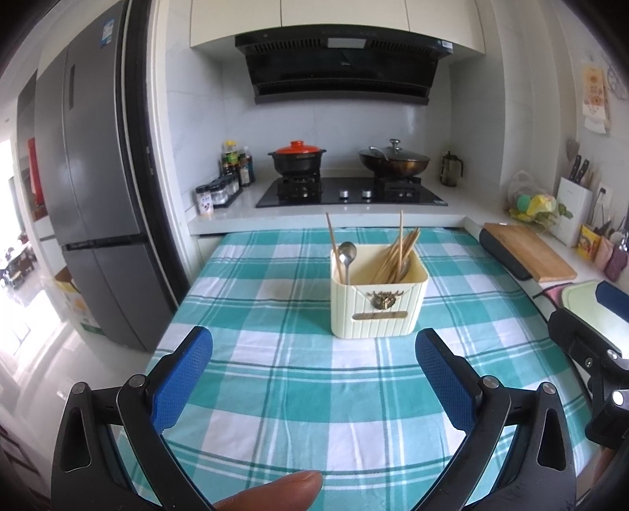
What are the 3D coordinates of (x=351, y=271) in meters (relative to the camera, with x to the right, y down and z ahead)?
(0.077, 0.023, 0.478)

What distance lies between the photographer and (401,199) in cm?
89.8

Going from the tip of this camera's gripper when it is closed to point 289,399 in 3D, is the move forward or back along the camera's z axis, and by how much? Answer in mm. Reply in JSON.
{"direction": "forward", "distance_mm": 194}

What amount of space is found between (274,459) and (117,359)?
160.6cm

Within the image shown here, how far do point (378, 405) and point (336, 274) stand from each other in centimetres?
23.2

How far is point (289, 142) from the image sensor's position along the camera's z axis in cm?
118.7

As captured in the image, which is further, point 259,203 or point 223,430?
point 259,203

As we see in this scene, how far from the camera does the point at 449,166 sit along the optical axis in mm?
1084

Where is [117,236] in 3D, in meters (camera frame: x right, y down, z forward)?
(-0.818, -0.100, 0.774)

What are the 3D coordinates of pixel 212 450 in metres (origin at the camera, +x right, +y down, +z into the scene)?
(-0.139, 0.266, 0.241)

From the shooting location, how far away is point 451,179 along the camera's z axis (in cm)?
111.5

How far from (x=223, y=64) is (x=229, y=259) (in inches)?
43.96

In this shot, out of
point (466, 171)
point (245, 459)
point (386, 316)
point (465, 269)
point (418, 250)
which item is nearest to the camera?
point (245, 459)

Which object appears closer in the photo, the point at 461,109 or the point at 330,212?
the point at 330,212

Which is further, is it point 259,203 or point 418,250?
point 259,203

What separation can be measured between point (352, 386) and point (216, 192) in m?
0.832

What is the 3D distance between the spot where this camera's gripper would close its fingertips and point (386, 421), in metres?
0.268

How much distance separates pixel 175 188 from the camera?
71.3 cm

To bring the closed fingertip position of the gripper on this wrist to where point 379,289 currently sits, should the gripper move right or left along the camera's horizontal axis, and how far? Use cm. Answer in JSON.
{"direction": "right", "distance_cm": 10.3}

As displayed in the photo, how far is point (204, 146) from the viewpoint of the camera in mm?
909

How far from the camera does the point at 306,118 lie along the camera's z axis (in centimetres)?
111.9

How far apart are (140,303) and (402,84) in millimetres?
1665

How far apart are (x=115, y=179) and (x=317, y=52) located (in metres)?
0.980

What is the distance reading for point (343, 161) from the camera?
1237 millimetres

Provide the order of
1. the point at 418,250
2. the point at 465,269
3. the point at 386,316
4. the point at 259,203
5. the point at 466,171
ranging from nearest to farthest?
the point at 386,316, the point at 465,269, the point at 418,250, the point at 259,203, the point at 466,171

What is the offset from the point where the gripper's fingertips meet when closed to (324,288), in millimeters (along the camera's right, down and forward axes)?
(29, 30, 422)

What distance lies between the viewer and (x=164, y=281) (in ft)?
2.872
